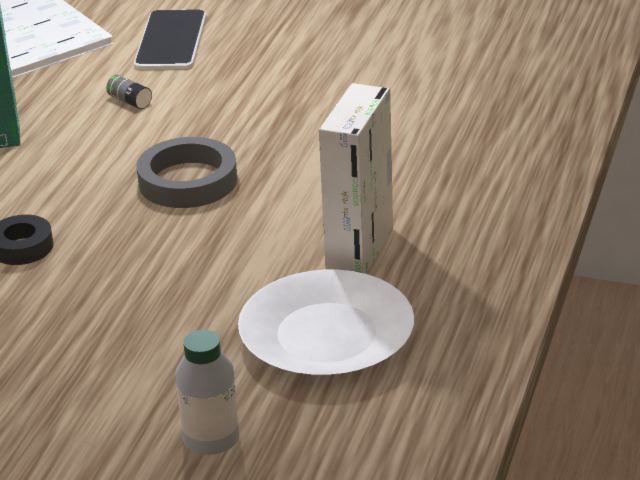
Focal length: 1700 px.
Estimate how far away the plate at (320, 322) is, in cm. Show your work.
Physical size ≈ 16.0 cm
Edges: (238, 322), (413, 322)
Size in pixels = 413 − 238 = 175 px
Depth = focal length × physical size ÷ size in pixels = 1700 × 16.0 ÷ 175 = 155.4 cm
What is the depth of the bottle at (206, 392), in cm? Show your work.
Physical size ≈ 11.0 cm
Edges: (200, 330), (212, 454)
Size in pixels = √((212 − 200)² + (454 − 330)²) = 125 px
Depth = focal length × physical size ÷ size in pixels = 1700 × 11.0 ÷ 125 = 149.6 cm
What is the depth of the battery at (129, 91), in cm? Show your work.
Physical size ≈ 5.5 cm
Edges: (108, 82), (150, 101)
Size in pixels = √((150 − 108)² + (101 − 82)²) = 46 px
Depth = focal length × physical size ÷ size in pixels = 1700 × 5.5 ÷ 46 = 203.3 cm
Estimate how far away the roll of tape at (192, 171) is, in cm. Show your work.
Physical size ≈ 10.2 cm
Edges: (138, 177), (236, 167)
Size in pixels = √((236 − 138)² + (177 − 167)²) = 99 px
Depth = focal length × physical size ÷ size in pixels = 1700 × 10.2 ÷ 99 = 175.2 cm
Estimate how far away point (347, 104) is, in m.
1.60
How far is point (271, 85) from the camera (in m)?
1.98
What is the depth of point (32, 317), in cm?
161.4
